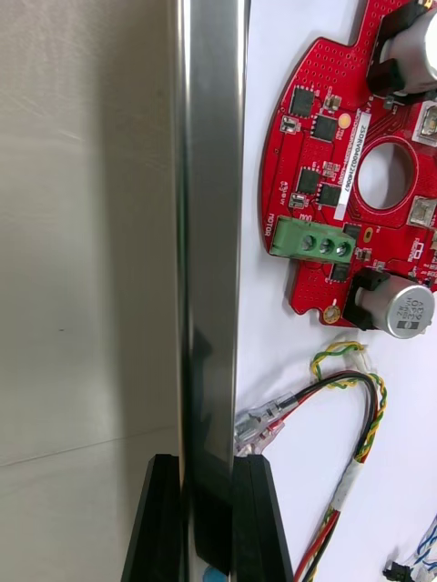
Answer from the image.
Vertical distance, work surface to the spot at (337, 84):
0.0 centimeters
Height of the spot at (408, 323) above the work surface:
2.3 centimeters
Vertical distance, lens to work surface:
10.4 centimeters
